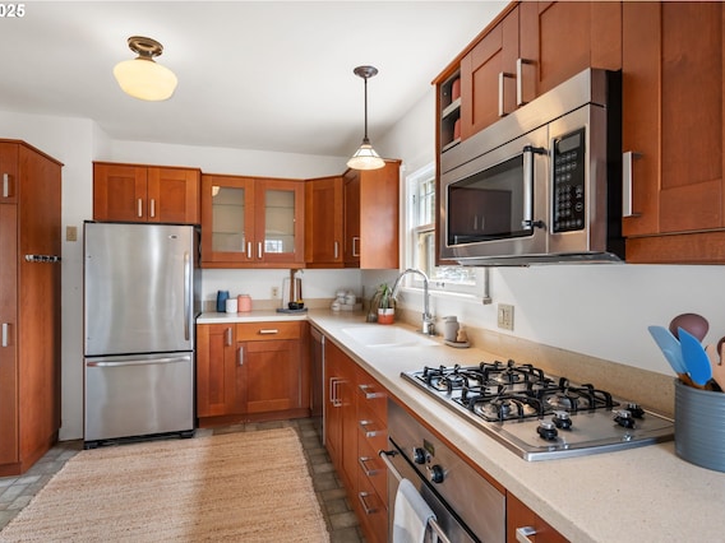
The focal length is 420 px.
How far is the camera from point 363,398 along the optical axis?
6.28ft

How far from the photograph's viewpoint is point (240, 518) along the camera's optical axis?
7.12 ft

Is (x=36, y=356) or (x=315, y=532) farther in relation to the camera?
(x=36, y=356)

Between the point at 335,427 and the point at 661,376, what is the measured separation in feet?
5.97

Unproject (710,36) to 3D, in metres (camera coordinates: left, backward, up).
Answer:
(-0.64, -0.76, 0.43)

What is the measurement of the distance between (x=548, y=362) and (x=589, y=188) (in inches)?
34.5

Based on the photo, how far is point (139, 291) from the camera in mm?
3108

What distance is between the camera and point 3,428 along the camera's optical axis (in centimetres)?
262

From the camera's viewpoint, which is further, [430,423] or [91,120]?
[91,120]

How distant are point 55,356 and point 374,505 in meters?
2.71

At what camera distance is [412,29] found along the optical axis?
2.00 metres

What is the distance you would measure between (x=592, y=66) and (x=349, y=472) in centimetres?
205

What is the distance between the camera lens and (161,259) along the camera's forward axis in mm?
3151

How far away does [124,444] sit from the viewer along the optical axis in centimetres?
313

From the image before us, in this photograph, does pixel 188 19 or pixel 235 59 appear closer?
pixel 188 19

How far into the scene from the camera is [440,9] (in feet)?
6.05

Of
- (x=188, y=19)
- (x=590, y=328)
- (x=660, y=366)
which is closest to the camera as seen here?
(x=660, y=366)

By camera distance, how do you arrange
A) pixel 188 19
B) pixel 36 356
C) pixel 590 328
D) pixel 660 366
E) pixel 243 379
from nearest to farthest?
pixel 660 366 → pixel 590 328 → pixel 188 19 → pixel 36 356 → pixel 243 379

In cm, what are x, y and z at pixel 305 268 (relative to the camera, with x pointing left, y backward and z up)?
(52, -394, 3)

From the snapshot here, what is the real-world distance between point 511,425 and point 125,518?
2.14m

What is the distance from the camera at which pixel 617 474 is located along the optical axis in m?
0.83

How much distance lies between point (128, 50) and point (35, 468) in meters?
2.64

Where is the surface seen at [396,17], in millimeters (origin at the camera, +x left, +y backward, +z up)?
(-154, -1899, 1149)
